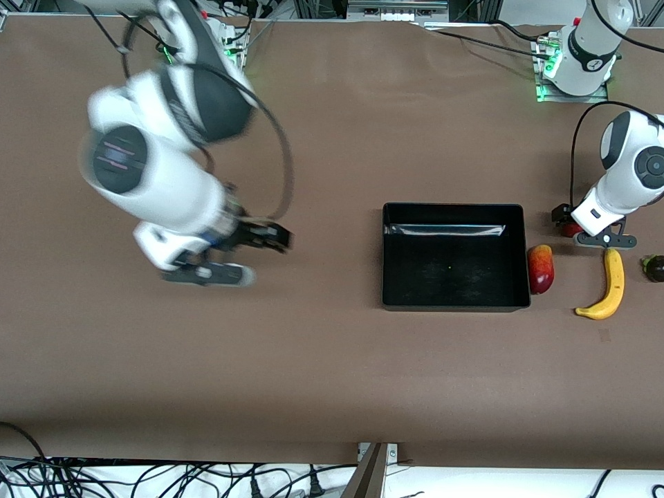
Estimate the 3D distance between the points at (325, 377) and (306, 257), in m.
0.290
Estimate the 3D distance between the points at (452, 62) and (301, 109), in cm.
44.6
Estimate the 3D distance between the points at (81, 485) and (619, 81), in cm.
163.8
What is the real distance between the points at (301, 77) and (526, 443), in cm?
109.9
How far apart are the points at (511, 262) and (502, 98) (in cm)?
47.6
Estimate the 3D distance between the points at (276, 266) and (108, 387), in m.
0.448
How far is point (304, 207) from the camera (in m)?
1.151
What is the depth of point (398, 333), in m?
1.045
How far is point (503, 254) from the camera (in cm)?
110.4
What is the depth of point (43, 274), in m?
1.092
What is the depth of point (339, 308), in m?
1.066
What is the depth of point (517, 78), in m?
1.279
